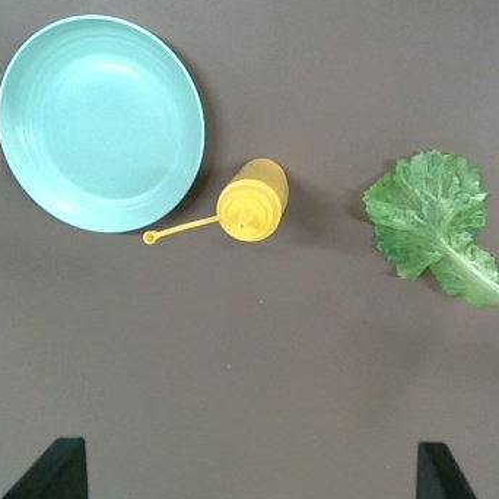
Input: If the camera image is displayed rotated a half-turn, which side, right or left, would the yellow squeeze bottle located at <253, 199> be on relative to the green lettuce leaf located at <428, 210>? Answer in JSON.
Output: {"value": "right"}
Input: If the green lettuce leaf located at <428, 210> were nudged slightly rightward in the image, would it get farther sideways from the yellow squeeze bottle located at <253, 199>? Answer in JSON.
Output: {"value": "yes"}
